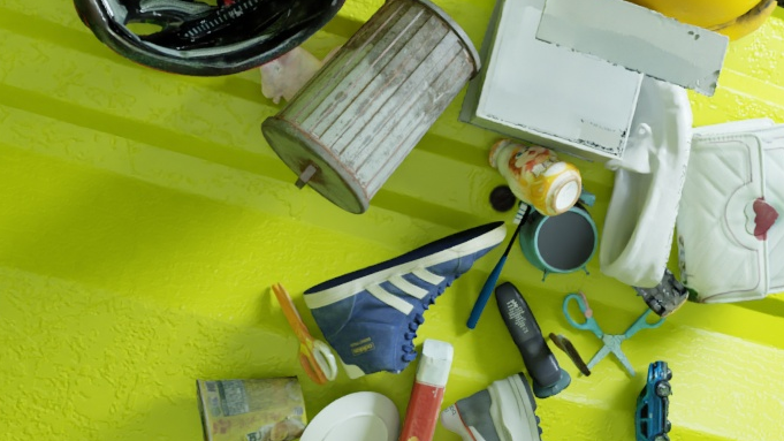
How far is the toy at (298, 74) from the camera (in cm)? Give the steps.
Edge pixels: (261, 90), (339, 49)
Physical size parallel to the image plane ≈ 9.3 cm
Size in the image = sqrt((339 - 261)^2 + (90 - 49)^2) = 88 px
Focal length ≈ 1060 px
Depth = focal length * physical size / size in the image = 1060 * 9.3 / 88 = 112.0 cm
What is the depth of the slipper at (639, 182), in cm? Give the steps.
Edge pixels: (666, 82), (624, 283)
Physical size parallel to the image plane ≈ 22.6 cm
Size in the image = sqrt((666 - 624)^2 + (283 - 82)^2) = 205 px
Depth = focal length * physical size / size in the image = 1060 * 22.6 / 205 = 116.9 cm
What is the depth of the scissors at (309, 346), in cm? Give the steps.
Edge pixels: (280, 283), (321, 385)
Physical size parallel to the image plane ≈ 12.0 cm
Size in the image = sqrt((321 - 280)^2 + (385 - 283)^2) = 110 px
Depth = focal length * physical size / size in the image = 1060 * 12.0 / 110 = 115.6 cm
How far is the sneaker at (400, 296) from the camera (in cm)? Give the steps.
Edge pixels: (306, 306), (505, 232)
Physical size parallel to the image plane ≈ 23.2 cm
Size in the image = sqrt((505 - 306)^2 + (306 - 232)^2) = 212 px
Depth = focal length * physical size / size in the image = 1060 * 23.2 / 212 = 116.0 cm
